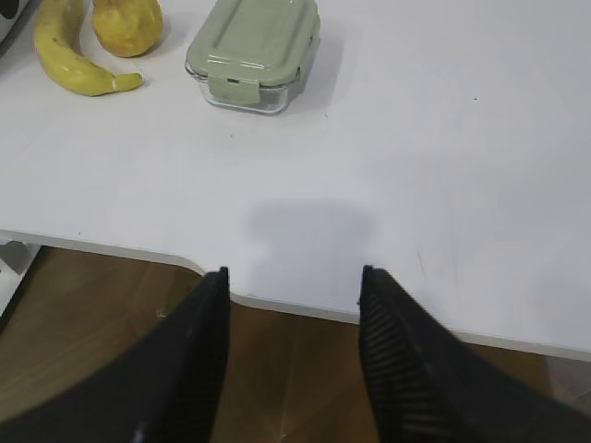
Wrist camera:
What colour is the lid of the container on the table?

Pale grey-green

What depth would a depth sensor at the camera report for the point at (106,222)? No need to be exact.

The point at (106,222) has a depth from the camera of 36 cm.

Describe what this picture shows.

A white table above a brown floor holds a banana, a round yellow fruit and a clear container with a pale green lid, with two dark gripper fingers in the foreground.

For this image, is the point at (571,66) less than 30 cm away from the camera? Return a boolean.

False

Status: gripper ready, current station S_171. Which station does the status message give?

S_171

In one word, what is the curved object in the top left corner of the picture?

Banana

How far from the camera would you say the banana near (69,55) is? No need to be exact.

In camera coordinates, the banana near (69,55) has a depth of 42 cm.

Give me the depth of the point at (151,115). No need to be exact.

In camera coordinates, the point at (151,115) has a depth of 43 cm.

